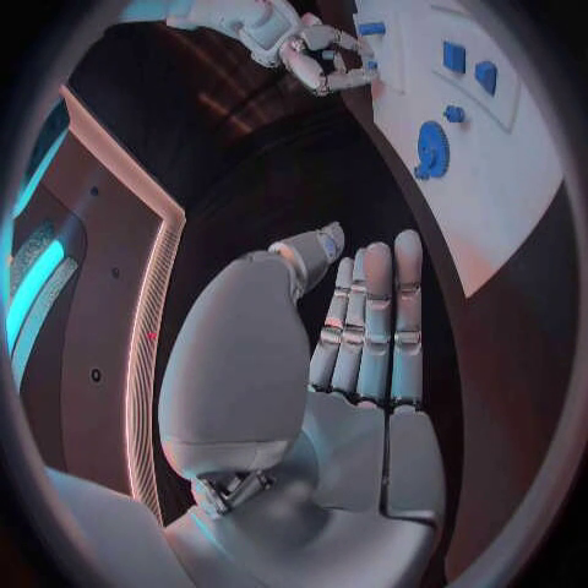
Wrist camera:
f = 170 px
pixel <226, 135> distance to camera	100.2 cm
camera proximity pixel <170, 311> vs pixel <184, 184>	pixel <170, 311>
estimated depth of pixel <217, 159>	114.9 cm
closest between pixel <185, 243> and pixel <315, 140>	pixel <315, 140>
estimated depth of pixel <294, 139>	92.1 cm
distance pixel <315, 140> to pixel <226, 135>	73.2 cm
